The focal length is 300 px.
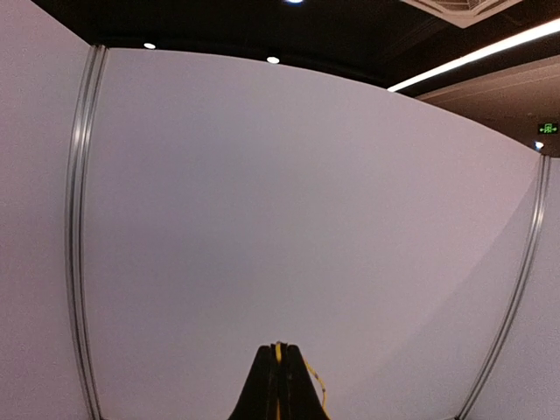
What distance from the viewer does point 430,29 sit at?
239.4 centimetres

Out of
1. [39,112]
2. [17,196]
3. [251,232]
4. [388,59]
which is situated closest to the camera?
[17,196]

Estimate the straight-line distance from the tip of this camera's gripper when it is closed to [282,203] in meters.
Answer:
0.491

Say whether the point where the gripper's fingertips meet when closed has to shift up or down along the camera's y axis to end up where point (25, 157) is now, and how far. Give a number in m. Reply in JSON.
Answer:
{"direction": "up", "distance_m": 0.128}

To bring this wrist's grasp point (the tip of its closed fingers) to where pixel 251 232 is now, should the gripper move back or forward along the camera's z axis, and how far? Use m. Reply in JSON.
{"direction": "forward", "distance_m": 0.488}

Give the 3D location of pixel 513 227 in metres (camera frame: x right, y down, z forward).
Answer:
(0.680, 0.061, 0.674)

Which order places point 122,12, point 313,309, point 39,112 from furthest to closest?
point 122,12 → point 313,309 → point 39,112

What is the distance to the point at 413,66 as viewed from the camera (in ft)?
10.107

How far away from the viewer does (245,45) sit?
329.4cm

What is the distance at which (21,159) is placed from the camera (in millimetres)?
336

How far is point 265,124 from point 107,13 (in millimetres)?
3501

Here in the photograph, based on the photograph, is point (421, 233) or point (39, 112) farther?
point (421, 233)

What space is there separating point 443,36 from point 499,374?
317.0 cm

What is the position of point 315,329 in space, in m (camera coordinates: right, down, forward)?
(0.086, 0.277, 0.627)

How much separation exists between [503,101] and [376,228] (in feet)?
10.873

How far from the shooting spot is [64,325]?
1.641 ft

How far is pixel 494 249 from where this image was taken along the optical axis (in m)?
0.672

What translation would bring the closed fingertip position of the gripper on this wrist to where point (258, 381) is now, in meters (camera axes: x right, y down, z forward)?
(-0.005, -0.005, -0.024)

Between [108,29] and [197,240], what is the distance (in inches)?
151.44

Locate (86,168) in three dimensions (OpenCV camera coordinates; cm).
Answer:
(-38.7, -7.6, 51.7)

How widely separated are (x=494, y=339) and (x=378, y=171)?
2.361 feet

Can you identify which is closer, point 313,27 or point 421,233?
point 421,233

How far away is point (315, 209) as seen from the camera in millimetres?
591

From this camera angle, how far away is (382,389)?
26.87 inches

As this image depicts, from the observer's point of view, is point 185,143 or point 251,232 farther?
point 251,232

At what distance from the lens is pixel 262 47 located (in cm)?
332.3

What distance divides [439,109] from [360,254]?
1.249ft
